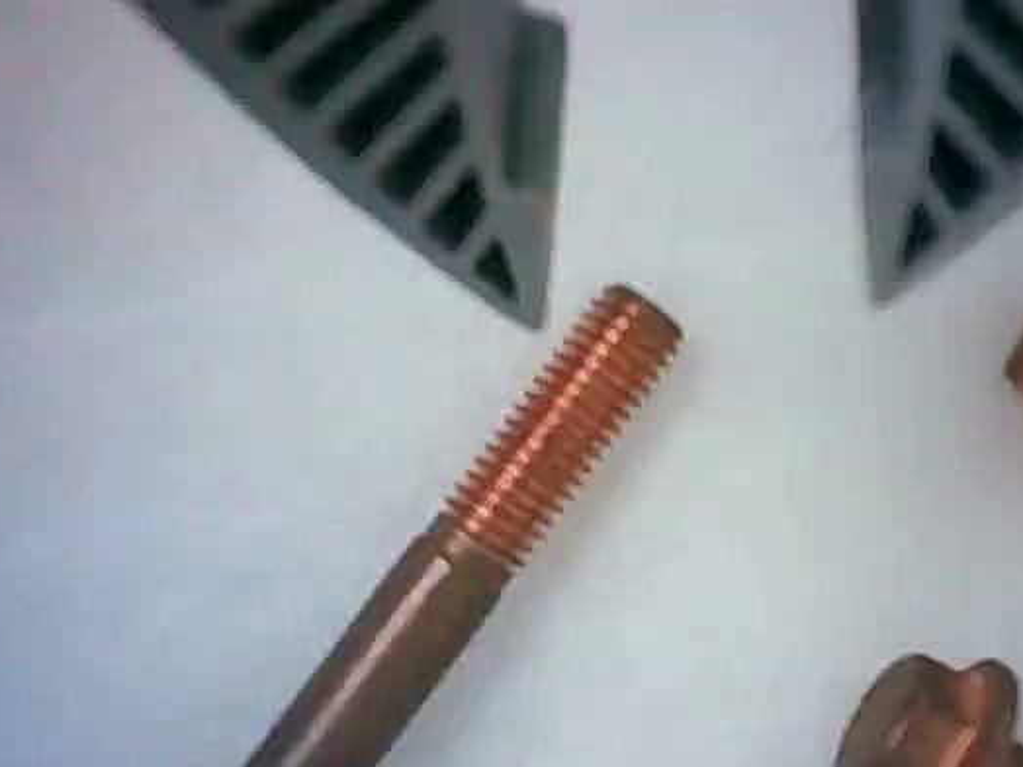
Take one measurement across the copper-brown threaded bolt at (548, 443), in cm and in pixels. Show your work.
Physical size ~ 5.6 cm
Edges: (478, 540), (652, 304)
Size in pixels = sqrt((652 - 478)**2 + (540 - 304)**2) = 293 px
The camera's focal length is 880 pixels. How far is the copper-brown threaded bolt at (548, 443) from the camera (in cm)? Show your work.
Distance = focal length * physical size / size in pixels = 880 * 5.6 / 293 = 16.8 cm
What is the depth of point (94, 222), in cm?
21.4
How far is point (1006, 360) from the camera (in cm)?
18.7
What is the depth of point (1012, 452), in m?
0.185
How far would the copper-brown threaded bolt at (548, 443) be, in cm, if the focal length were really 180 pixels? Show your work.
Distance = focal length * physical size / size in pixels = 180 * 5.6 / 293 = 3.4 cm
